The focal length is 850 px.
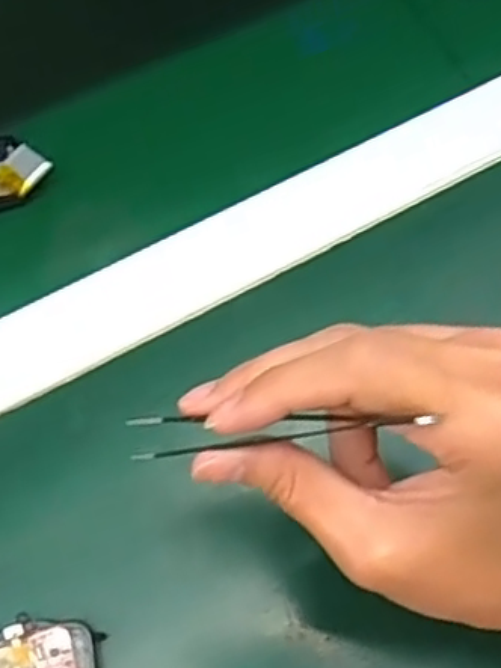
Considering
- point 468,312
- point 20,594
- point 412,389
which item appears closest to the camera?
point 412,389

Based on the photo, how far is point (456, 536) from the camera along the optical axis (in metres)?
0.245

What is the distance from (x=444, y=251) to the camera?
402 mm

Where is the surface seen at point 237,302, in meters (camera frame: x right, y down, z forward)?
(-0.006, -0.014, 0.389)

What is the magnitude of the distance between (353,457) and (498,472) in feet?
0.205

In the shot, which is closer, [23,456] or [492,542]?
[492,542]

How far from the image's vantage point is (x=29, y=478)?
0.357 m

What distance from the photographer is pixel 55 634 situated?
31.8cm

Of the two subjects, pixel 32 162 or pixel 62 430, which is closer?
pixel 62 430

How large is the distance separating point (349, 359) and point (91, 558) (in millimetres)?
167

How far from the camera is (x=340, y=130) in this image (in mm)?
436

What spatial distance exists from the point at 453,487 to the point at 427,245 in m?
0.185

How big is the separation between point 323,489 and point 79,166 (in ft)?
0.722

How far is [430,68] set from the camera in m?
0.454

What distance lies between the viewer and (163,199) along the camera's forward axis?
0.417 m

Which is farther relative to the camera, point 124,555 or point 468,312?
point 468,312

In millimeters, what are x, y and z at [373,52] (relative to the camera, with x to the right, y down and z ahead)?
(64, -146, 454)

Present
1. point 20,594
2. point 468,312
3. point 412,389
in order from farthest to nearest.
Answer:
point 468,312, point 20,594, point 412,389

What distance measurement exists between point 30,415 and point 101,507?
51 mm

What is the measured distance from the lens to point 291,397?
240 mm

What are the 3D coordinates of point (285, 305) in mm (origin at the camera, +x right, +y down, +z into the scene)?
(16, -13, 394)

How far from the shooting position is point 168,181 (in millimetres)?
416

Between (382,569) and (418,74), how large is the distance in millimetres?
292
